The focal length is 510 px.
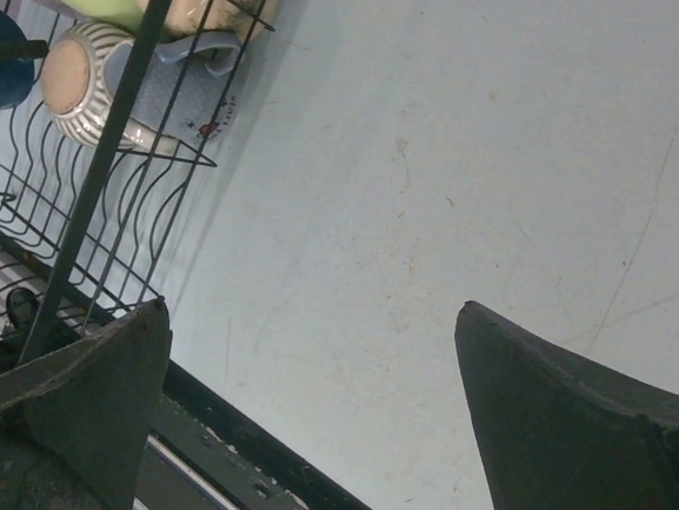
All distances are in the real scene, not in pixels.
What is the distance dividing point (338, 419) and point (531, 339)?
1.058ft

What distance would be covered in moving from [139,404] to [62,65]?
1.216 feet

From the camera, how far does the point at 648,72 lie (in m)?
0.313

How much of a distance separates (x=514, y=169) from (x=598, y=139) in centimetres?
5.2

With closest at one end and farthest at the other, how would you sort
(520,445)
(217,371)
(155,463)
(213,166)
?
(520,445) → (213,166) → (217,371) → (155,463)

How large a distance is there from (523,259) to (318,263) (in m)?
0.156

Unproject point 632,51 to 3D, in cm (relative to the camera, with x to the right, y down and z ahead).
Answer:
(17.9, -12.5, 31.6)

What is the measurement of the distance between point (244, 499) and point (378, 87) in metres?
0.372

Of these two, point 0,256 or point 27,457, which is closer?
point 27,457

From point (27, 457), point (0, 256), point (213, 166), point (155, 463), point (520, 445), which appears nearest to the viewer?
point (27, 457)

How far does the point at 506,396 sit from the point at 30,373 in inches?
3.75

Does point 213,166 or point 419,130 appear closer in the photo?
point 419,130

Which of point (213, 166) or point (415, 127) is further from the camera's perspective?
point (213, 166)

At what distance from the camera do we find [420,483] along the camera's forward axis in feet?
1.262

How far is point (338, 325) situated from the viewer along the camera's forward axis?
40.8cm

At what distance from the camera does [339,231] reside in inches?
15.90

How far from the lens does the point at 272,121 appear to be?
426mm

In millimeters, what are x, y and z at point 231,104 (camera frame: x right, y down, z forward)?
(-86, -119, 395)

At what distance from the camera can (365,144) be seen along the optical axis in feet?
1.285

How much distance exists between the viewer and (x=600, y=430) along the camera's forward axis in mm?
76

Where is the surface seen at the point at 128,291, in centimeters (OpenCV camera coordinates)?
(-21.2, 3.7, 50.0)

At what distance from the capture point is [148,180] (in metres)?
0.488

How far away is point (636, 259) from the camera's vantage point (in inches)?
12.59
